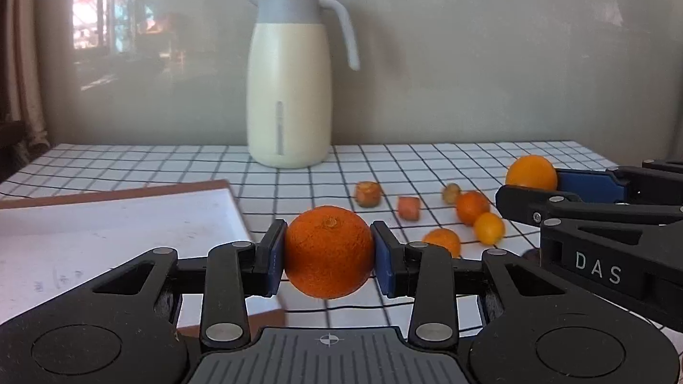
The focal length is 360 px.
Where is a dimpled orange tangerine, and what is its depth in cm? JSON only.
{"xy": [329, 260], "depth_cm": 11.7}
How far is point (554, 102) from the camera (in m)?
0.721
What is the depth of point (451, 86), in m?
0.688
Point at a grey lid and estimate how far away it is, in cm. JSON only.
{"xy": [289, 6], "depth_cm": 49.1}
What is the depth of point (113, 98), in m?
0.634
